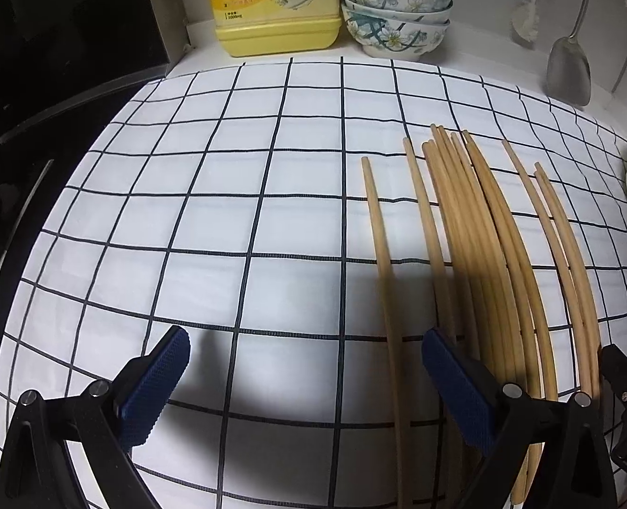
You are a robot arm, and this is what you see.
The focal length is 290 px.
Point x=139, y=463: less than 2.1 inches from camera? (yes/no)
No.
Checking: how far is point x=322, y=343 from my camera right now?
Looks like 122 millimetres.
